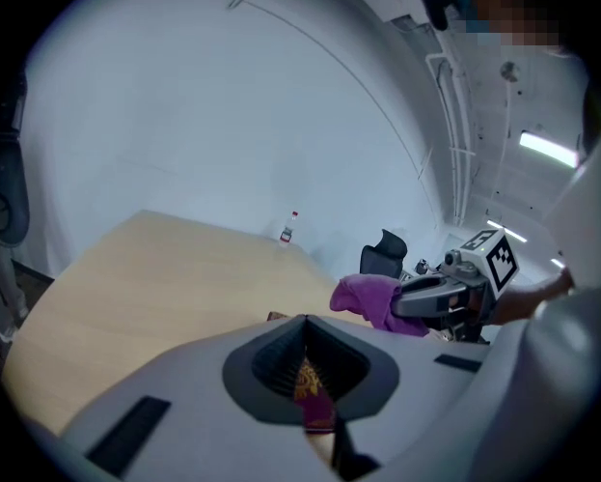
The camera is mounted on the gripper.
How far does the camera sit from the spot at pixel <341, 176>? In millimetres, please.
1060
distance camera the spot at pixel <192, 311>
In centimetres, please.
26
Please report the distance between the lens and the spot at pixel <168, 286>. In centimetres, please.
28
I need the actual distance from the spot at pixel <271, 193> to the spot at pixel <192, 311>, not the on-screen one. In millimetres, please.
773
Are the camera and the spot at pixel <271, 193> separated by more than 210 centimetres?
no
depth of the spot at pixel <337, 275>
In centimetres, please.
148
